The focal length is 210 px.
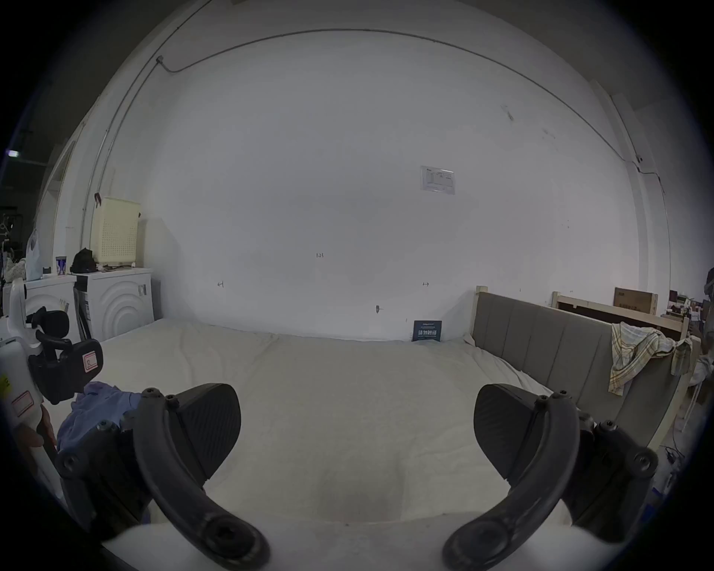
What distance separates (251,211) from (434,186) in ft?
3.653

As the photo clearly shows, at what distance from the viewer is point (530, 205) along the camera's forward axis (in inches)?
45.02

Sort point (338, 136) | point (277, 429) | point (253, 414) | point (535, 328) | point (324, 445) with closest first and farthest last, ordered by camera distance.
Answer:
point (324, 445), point (277, 429), point (253, 414), point (535, 328), point (338, 136)

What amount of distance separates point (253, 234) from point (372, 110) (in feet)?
3.617

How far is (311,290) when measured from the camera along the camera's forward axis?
1171 millimetres

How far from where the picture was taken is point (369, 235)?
115.3 centimetres

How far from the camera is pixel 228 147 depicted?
3.494ft

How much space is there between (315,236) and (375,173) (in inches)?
20.08

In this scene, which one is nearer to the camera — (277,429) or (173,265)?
(277,429)

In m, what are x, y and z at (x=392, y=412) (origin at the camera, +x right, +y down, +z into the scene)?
(0.101, 0.362, 0.528)

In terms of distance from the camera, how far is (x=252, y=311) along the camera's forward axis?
3.850ft

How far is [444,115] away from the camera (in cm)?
107.3

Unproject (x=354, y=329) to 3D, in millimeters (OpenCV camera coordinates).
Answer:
(-11, 253, 1196)

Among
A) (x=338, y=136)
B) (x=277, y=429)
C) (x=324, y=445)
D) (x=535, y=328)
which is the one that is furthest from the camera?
(x=338, y=136)

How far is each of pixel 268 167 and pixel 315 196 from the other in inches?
14.87

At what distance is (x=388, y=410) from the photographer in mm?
542

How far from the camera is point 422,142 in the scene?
1.099 metres

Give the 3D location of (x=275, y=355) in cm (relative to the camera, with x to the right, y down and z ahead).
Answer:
(-35.8, 30.4, 85.1)

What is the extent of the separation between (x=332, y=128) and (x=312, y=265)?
2.878 ft

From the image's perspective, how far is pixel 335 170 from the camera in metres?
1.111

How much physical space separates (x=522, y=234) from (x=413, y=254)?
863 mm

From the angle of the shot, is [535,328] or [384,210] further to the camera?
[384,210]
